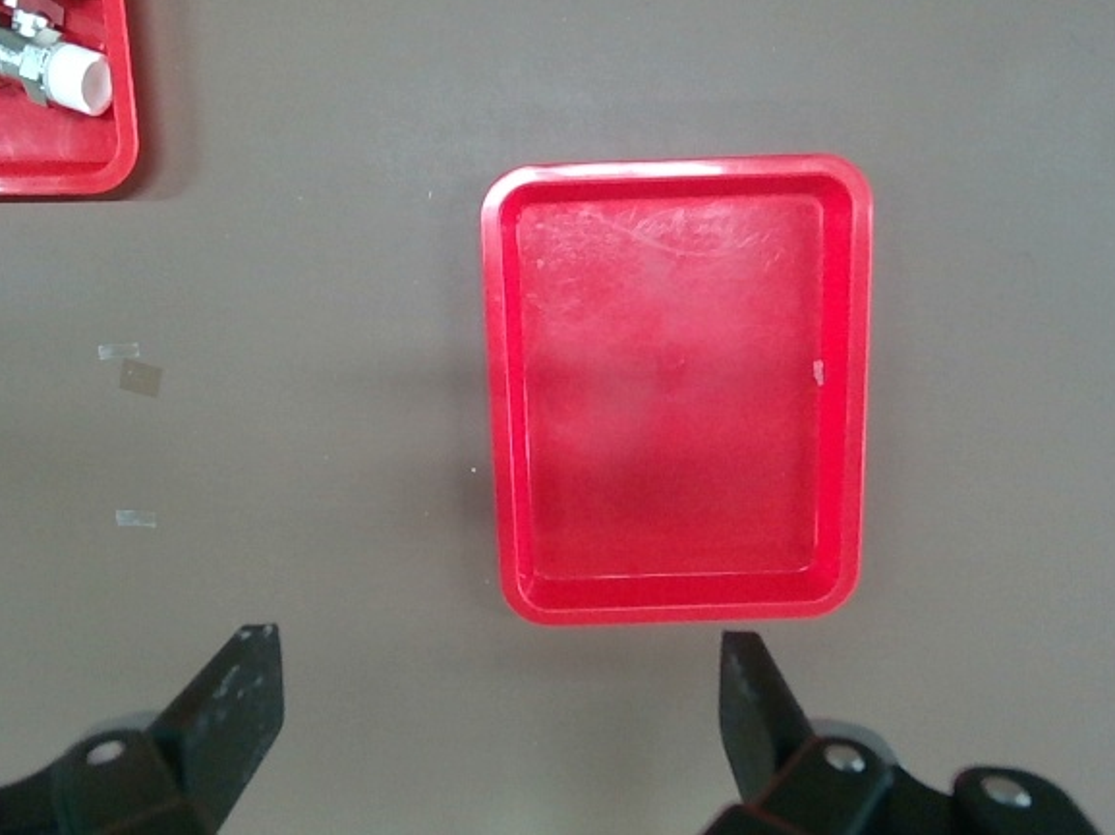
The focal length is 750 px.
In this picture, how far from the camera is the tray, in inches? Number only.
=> 21.8
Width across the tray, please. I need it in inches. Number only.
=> 10.5
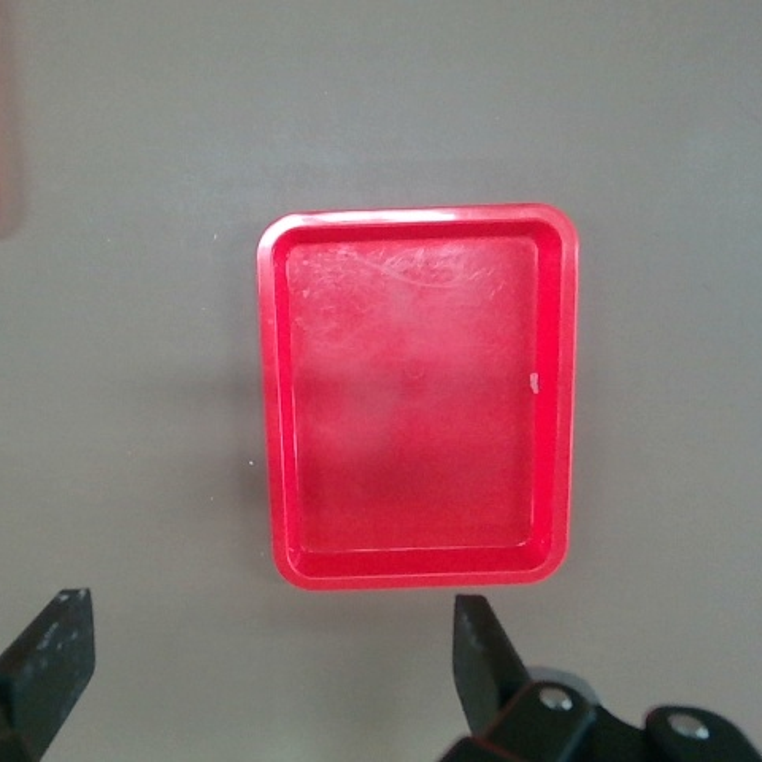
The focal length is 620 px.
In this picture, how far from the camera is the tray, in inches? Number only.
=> 21.8
